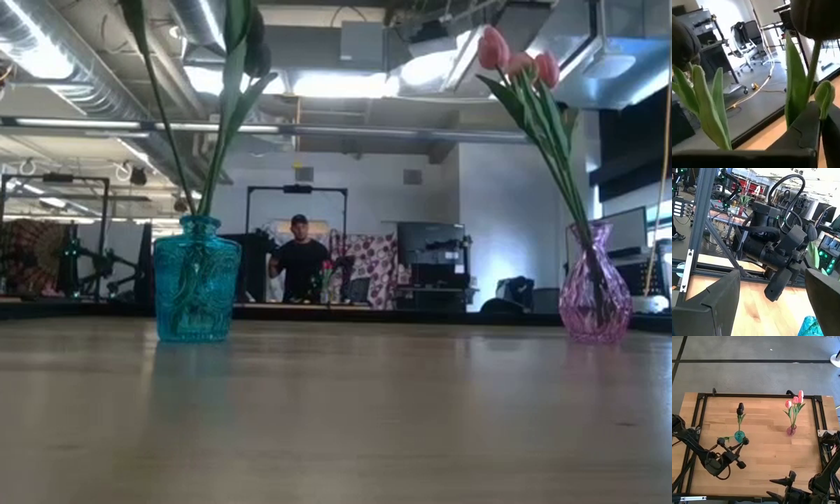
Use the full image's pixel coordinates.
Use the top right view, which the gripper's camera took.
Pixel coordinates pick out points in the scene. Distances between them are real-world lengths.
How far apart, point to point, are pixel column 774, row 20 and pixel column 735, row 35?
That's roughly 92.9 centimetres.
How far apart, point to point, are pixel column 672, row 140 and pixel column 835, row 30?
That's roughly 305.8 centimetres.
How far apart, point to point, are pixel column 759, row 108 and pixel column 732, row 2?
That's roughly 291.4 centimetres.
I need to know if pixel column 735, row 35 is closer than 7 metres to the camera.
yes
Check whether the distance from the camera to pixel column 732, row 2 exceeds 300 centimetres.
yes
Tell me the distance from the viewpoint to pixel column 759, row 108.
285.1 centimetres or so.
